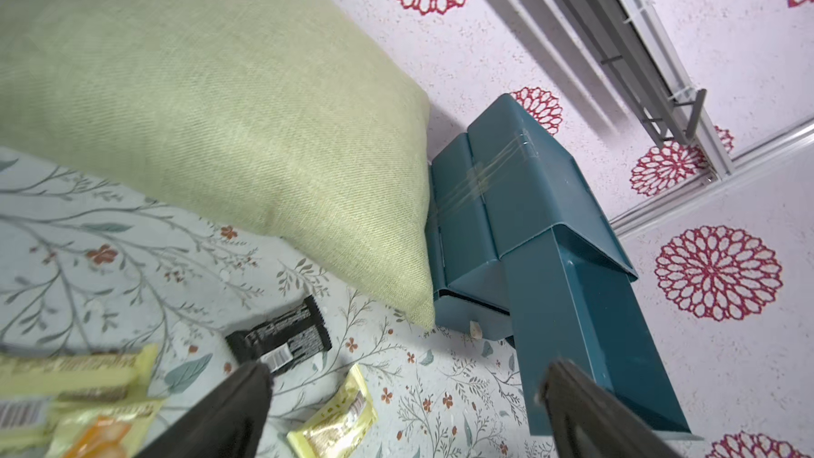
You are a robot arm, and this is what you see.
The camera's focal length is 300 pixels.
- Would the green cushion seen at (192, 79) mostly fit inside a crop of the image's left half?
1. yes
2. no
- 1
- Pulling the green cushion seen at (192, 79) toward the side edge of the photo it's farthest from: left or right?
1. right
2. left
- 1
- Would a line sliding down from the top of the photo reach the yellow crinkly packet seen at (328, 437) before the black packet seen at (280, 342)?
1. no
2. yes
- 1
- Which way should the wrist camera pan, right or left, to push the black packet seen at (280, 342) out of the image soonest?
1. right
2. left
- 1
